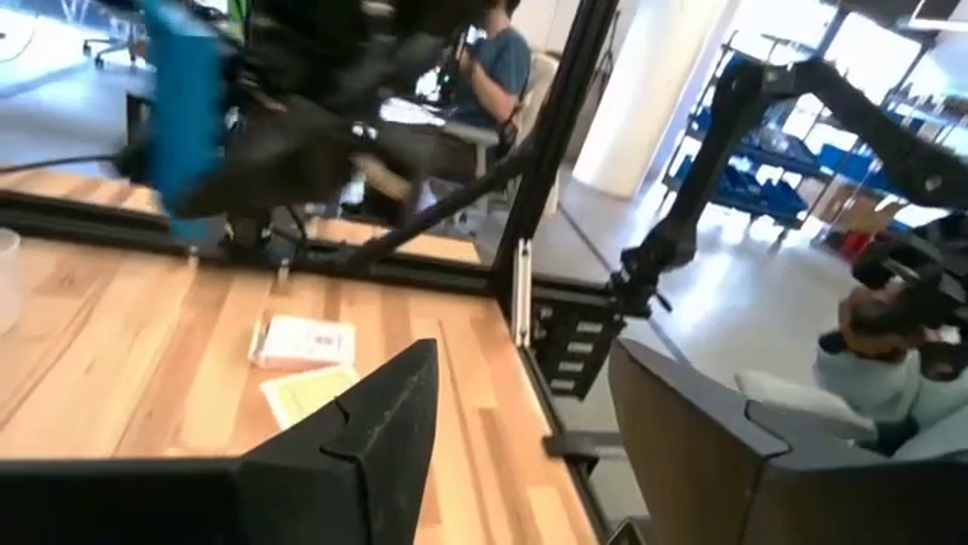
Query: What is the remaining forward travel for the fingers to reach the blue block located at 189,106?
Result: about 10.6 cm
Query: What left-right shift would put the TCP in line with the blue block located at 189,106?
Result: 12.8 cm to the left
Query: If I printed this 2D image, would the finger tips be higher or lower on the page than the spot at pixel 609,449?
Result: higher
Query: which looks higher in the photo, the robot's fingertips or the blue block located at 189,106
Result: the blue block located at 189,106
